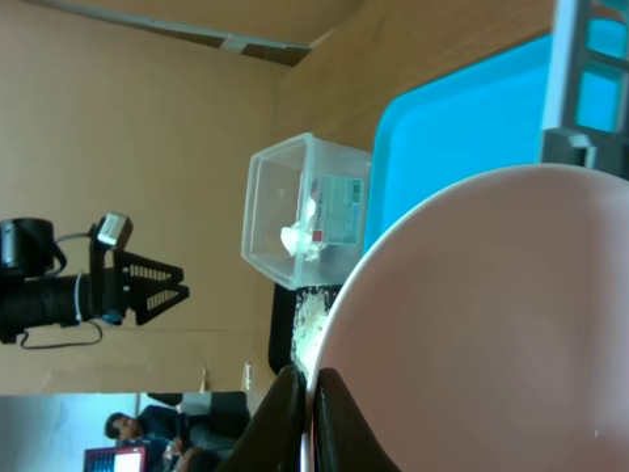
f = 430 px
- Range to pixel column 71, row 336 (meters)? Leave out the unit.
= 0.958
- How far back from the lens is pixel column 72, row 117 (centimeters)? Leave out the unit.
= 91.7
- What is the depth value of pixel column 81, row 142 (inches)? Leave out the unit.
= 36.5
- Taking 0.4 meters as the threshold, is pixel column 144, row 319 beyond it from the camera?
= yes
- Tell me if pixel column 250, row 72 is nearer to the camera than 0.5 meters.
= no
